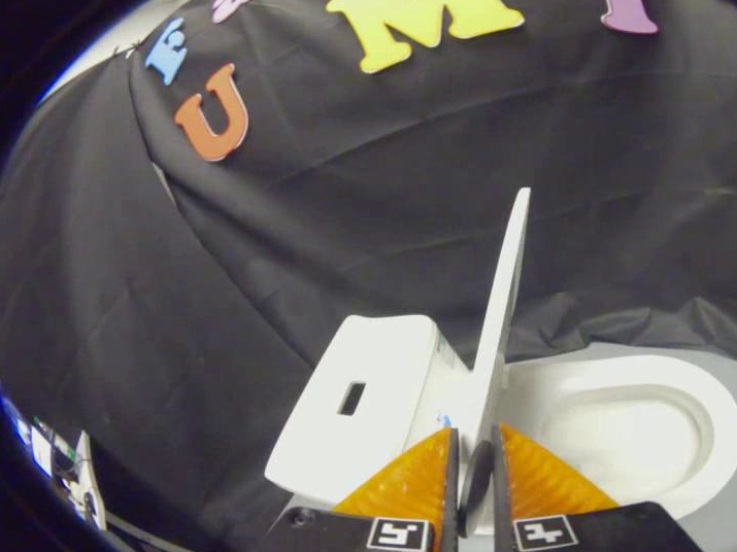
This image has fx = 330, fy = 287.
depth order the point at (727,153) vs the point at (405,197) - farther ... the point at (405,197)
the point at (623,402) ↔ the point at (575,308) distance ... 68.1 centimeters
d(the point at (526,79), the point at (727,153)) ... 57.1 centimeters
the point at (575,308) z-depth ... 99.8 centimeters
measured depth of the point at (704,182) ... 49.1 centimeters
farther from lens, the point at (273,358) or the point at (526,79) ... the point at (273,358)
the point at (623,402) distance to camera ... 40.1 centimeters
